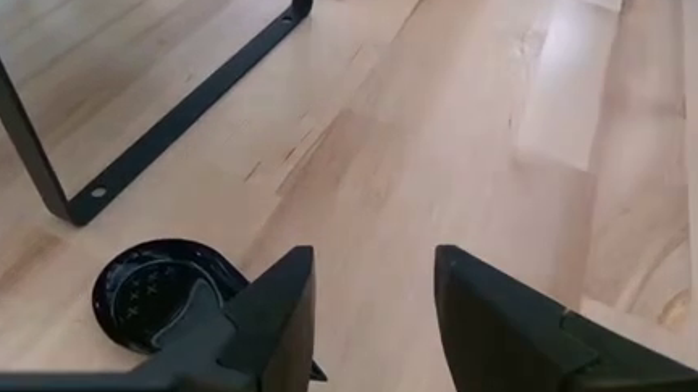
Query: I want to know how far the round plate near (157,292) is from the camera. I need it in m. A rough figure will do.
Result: Around 0.20 meters.
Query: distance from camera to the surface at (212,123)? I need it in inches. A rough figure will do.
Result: Roughly 11 inches from the viewpoint.
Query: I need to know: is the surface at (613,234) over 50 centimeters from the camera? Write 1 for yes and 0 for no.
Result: 0
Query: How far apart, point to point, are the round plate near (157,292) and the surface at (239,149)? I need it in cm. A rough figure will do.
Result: Somewhere around 9 centimeters.
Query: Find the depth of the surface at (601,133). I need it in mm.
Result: Close to 307 millimeters.
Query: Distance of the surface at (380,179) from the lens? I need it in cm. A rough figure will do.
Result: Close to 26 centimeters.
